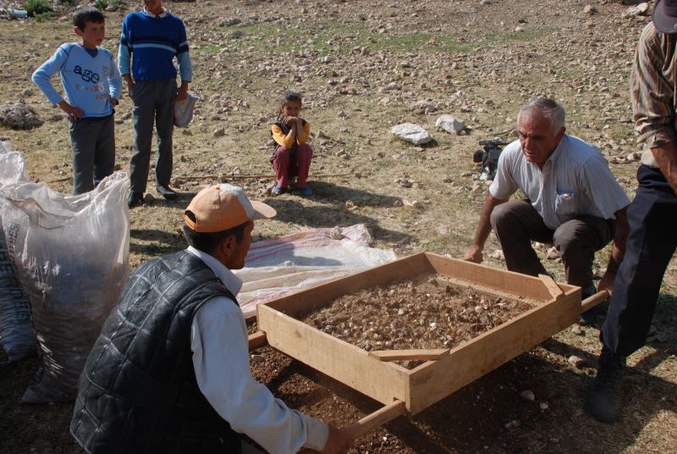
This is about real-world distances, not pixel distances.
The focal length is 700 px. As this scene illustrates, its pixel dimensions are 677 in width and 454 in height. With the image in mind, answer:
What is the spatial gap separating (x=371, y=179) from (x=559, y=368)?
3.53m

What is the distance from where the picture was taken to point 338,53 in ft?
40.7

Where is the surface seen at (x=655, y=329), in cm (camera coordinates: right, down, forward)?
(189, 61, 415)

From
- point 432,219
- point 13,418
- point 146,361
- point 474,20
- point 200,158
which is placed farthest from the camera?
point 474,20

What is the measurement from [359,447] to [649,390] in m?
1.59

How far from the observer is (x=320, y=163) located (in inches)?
298

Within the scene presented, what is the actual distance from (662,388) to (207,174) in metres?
4.93

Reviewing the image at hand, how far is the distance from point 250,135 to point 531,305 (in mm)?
5307

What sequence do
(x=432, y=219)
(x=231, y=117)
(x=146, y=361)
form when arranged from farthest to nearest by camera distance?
(x=231, y=117)
(x=432, y=219)
(x=146, y=361)

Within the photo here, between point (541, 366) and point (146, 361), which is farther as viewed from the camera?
point (541, 366)

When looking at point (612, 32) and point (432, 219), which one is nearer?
point (432, 219)

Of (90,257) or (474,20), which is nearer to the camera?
(90,257)

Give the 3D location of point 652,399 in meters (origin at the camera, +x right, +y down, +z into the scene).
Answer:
(1.59, 0.87, 3.52)

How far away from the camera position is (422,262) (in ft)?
14.4

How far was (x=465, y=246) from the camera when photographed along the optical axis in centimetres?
544

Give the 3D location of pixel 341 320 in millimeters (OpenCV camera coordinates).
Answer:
(16, 500, 3717)

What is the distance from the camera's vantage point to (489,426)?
3344 mm

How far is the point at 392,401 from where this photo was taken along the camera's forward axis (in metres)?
2.88

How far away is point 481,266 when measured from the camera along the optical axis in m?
4.12

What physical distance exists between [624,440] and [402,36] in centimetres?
1110

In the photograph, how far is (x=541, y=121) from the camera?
153 inches

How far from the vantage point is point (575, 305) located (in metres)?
3.58

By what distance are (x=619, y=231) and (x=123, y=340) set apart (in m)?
2.77
